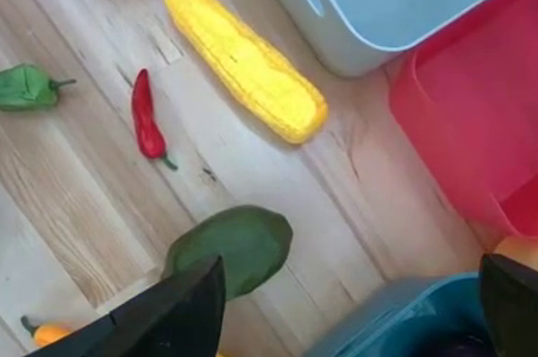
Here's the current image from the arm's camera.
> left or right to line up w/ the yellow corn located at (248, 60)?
Left
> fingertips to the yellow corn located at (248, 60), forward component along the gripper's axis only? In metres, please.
0.169 m
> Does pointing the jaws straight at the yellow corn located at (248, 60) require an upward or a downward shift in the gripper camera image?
Up
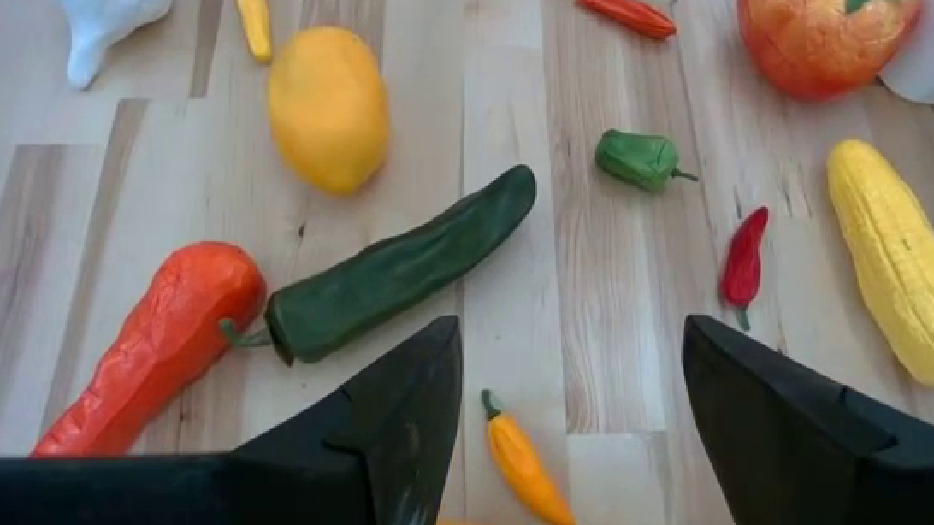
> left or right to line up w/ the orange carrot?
Left
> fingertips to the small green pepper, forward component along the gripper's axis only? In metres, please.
0.164 m
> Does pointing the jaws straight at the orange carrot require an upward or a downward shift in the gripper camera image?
Down
